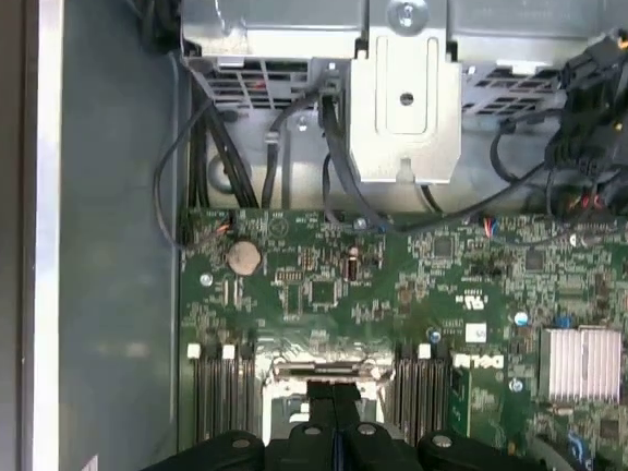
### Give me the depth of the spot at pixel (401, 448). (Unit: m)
Estimated at 0.104 m.

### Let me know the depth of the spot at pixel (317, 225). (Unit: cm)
That's 27.0 cm.

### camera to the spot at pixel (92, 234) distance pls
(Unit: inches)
Somewhere near 6.2 in.

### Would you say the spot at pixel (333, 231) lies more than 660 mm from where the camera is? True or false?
false

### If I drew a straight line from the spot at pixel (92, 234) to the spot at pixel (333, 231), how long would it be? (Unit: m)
roughly 0.147 m

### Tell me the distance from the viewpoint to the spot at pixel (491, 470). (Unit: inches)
Maybe 3.6 in.

